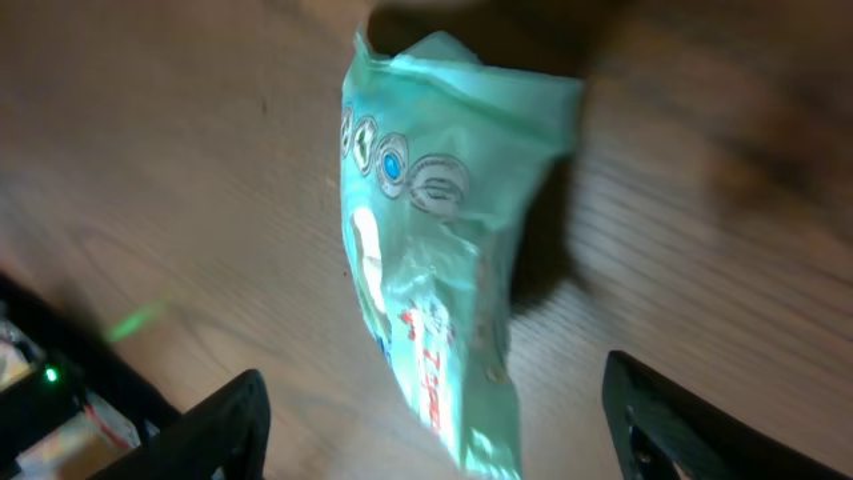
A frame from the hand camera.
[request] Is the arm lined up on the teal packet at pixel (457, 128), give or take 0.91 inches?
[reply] No
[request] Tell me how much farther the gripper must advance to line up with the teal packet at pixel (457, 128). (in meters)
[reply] 0.025
